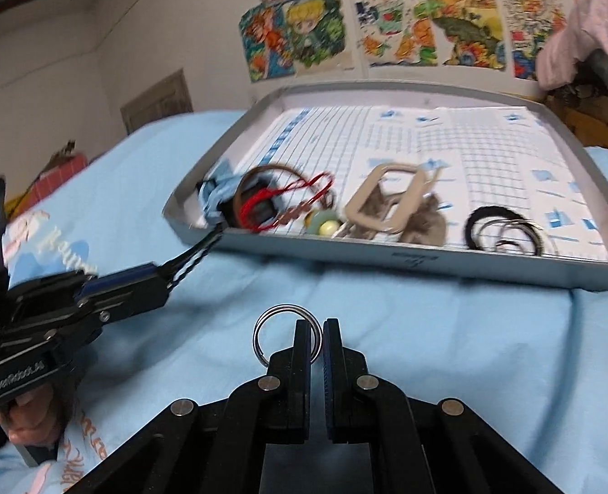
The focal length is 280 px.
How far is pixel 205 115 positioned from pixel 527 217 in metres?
0.392

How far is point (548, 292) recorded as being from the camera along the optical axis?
11.0cm

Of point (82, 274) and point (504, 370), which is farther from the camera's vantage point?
point (82, 274)

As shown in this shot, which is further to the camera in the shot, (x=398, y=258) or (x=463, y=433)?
(x=398, y=258)

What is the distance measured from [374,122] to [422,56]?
0.783 meters

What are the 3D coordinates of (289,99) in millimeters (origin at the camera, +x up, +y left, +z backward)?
(199, 21, -339)

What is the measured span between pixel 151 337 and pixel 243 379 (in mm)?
72

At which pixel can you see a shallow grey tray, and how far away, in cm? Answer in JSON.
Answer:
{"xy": [400, 263], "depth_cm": 14.5}

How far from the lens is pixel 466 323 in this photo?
11.6cm

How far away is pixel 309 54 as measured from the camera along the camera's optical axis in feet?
3.043

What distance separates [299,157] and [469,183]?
0.489 feet

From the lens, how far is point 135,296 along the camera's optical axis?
12.1cm

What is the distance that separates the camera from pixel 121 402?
10.8 centimetres

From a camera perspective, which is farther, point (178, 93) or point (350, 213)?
point (178, 93)

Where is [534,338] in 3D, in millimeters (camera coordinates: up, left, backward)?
(-43, -111, -95)

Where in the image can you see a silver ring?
[284,334]

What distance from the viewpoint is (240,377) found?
126mm

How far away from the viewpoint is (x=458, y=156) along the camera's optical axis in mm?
205

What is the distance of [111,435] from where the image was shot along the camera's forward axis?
0.090 meters

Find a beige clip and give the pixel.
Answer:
(394, 203)
